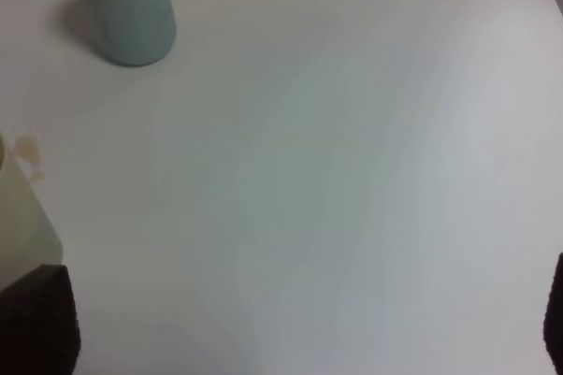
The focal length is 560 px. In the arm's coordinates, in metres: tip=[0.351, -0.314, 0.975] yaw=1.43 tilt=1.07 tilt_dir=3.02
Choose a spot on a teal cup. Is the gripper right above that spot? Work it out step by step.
Teal cup: at (122, 2)
Going straight down, the gripper lands: below the image
Offset right in the image ≈ -0.131 m
Offset up in the image ≈ 0.299 m
Image right, in the arm's axes = (cos(yaw), sin(yaw)) = (cos(1.43), sin(1.43)) = (0.140, 0.990)
Image up, in the arm's axes = (-sin(yaw), cos(yaw)) = (-0.990, 0.140)
Move = offset right × image right + offset up × image up = -0.131 × (0.140, 0.990) + 0.299 × (-0.990, 0.140) = (-0.314, -0.088) m
Target = tip + move = (0.351, -0.314) + (-0.314, -0.088) = (0.037, -0.402) m
Distance to move = √((-0.314)² + (-0.088)²) = 0.326 m
Lined up (within 0.02 m)? 0.326 ≥ 0.02, so no
